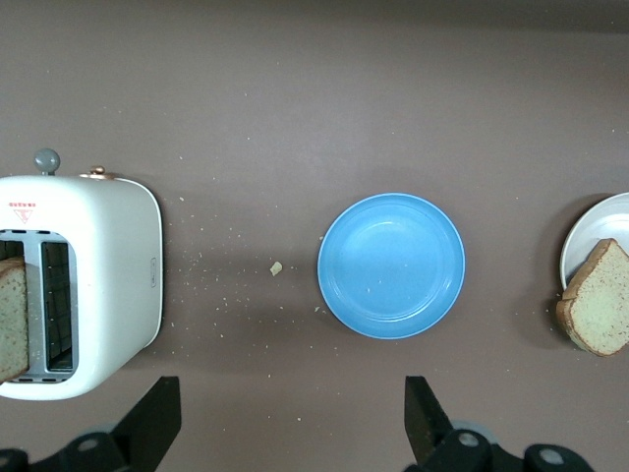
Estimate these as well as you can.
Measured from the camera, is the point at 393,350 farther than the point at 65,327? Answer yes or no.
yes

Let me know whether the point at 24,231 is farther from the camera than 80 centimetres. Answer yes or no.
no

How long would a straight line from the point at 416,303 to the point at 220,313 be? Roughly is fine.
It's about 27 centimetres.

